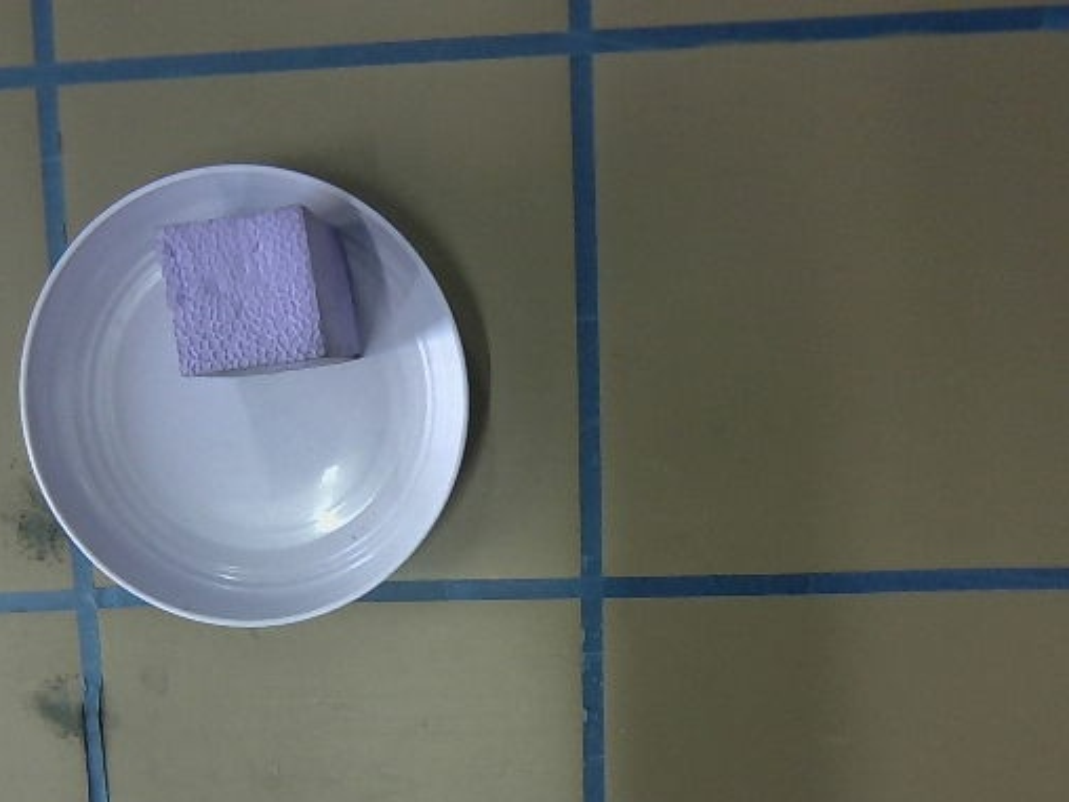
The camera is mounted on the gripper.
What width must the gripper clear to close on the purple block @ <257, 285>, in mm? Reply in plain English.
The span of the purple block @ <257, 285> from edge to edge is 77 mm.
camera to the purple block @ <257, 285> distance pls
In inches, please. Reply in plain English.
In this image, the depth of the purple block @ <257, 285> is roughly 15.0 in.
